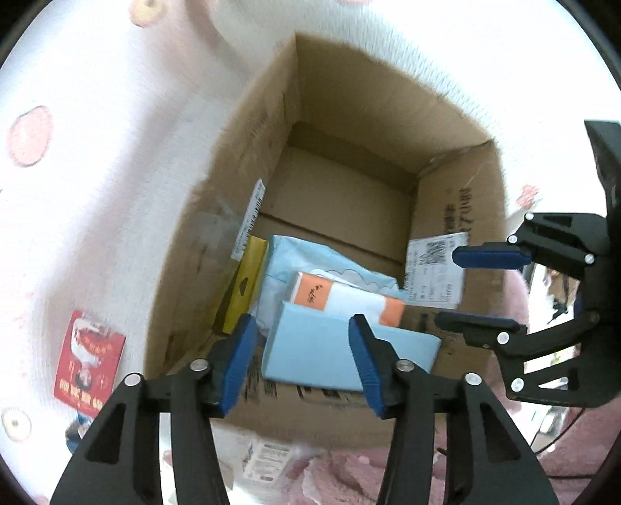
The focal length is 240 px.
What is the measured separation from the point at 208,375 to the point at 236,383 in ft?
0.046

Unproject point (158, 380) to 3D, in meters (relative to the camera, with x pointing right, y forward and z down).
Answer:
(-0.055, 0.069, 0.046)

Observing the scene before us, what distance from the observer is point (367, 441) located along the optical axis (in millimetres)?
108

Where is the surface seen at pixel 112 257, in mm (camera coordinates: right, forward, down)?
(-254, 238, 0)

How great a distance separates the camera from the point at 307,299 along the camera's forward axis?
0.603 ft

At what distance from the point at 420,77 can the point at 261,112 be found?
14.9cm

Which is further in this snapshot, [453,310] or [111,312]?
[111,312]

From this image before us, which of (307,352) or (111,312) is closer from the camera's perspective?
(307,352)

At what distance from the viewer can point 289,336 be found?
15.9 cm

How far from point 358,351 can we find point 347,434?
64 mm

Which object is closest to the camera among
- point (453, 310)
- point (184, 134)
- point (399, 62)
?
point (399, 62)

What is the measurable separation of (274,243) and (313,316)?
9.3 cm

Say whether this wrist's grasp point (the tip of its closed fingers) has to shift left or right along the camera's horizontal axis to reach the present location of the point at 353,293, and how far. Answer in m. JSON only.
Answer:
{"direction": "right", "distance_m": 0.039}

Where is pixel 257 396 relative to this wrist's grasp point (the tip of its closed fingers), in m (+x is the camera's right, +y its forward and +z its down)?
(-0.030, -0.001, 0.052)

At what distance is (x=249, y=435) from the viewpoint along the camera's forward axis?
96mm

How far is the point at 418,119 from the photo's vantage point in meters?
0.196

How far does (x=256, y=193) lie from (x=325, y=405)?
18.2cm

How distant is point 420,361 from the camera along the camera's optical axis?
0.613 ft

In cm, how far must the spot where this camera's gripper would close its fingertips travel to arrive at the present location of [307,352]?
4.5

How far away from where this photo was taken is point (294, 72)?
17.5 centimetres

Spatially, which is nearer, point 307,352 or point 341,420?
point 341,420

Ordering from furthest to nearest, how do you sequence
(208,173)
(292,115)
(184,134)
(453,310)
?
(184,134)
(292,115)
(453,310)
(208,173)

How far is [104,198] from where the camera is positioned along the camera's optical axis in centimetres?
21.2

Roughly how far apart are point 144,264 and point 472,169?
40.6 cm

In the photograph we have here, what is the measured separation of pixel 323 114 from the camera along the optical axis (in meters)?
0.234

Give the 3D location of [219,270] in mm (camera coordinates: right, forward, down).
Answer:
(-64, 169, 10)

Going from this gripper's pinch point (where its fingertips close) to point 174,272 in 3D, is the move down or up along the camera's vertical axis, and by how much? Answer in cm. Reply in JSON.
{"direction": "up", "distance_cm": 2.7}
